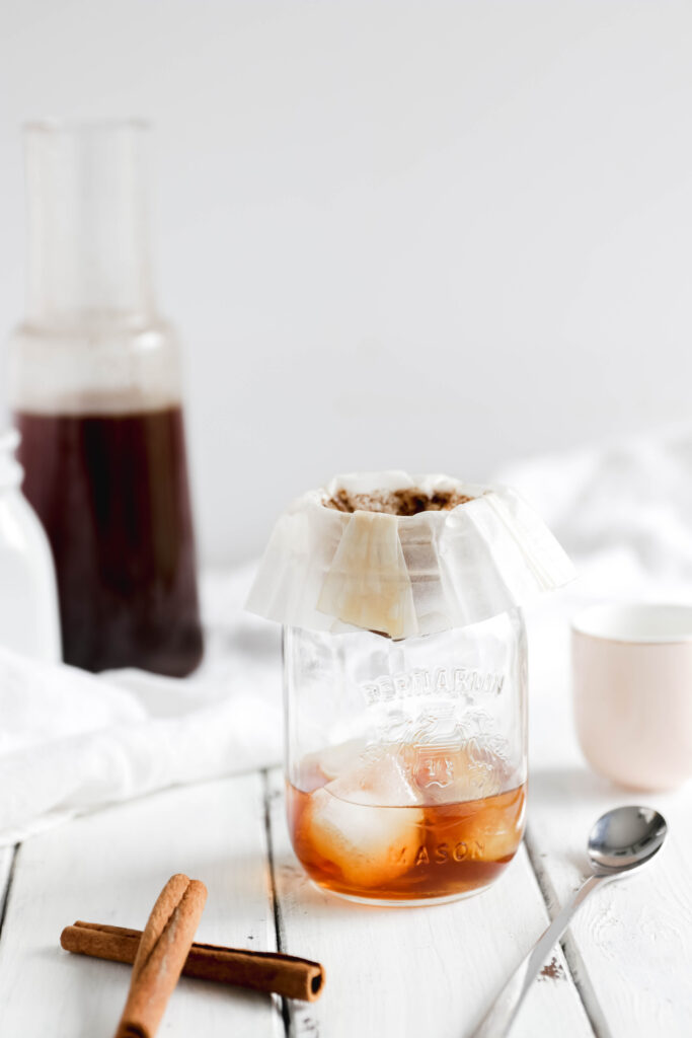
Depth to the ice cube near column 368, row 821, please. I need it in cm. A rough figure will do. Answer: 59
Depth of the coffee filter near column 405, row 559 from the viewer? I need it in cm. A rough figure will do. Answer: 57
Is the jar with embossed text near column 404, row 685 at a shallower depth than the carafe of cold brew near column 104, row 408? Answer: Yes
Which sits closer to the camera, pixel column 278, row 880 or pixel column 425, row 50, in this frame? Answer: pixel column 278, row 880
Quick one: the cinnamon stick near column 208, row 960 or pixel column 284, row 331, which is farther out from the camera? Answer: pixel column 284, row 331
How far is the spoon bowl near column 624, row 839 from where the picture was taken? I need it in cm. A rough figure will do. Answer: 64
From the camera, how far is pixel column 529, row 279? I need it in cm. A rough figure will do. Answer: 109
